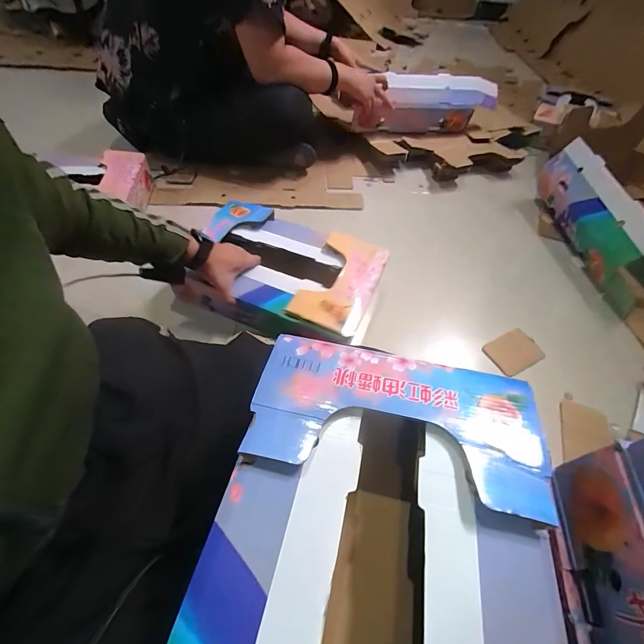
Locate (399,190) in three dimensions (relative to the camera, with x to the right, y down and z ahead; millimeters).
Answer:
(237, -403, 1015)

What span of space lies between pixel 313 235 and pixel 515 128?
0.89m

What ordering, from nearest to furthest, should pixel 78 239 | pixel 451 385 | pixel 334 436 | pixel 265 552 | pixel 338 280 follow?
pixel 265 552, pixel 334 436, pixel 451 385, pixel 78 239, pixel 338 280

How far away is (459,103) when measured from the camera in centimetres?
104.0

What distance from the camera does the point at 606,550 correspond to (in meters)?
0.28

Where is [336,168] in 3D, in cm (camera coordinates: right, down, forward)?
(4.6, -48.2, 104.5)

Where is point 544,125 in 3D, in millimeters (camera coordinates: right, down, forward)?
(776, -687, 1161)

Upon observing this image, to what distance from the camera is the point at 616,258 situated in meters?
0.76

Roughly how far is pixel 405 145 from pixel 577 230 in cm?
53.5

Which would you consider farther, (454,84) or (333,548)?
(454,84)

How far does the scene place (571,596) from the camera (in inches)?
12.17

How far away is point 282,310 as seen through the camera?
0.61 m

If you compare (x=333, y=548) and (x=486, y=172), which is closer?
(x=333, y=548)

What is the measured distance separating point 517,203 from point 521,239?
138 mm

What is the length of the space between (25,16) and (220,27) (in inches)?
61.69

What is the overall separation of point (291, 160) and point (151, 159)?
410 millimetres

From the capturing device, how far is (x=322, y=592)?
0.22 m

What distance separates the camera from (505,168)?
107.7 centimetres

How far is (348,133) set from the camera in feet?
3.47

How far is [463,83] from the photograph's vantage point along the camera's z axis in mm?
1000

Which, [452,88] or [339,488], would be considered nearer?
[339,488]

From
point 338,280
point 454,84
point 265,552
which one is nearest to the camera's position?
point 265,552

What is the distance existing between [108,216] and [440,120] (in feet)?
3.40
